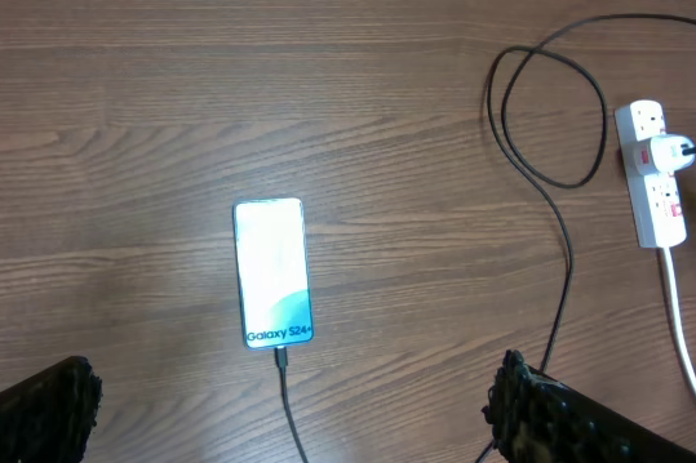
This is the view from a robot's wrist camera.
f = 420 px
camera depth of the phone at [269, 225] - 45.6 centimeters.
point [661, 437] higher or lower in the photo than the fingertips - Lower.
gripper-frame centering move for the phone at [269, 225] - 3.4 centimeters to the left, then 12.1 centimeters down.
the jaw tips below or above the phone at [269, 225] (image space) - Below.
